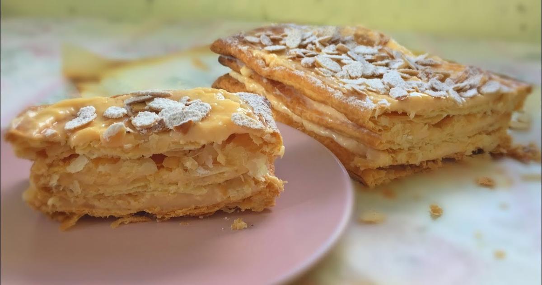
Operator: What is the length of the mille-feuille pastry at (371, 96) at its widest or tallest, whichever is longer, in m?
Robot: Around 0.170m, longest side.
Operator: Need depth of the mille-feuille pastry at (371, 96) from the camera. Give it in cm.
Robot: The camera is 38.9cm from the mille-feuille pastry at (371, 96).
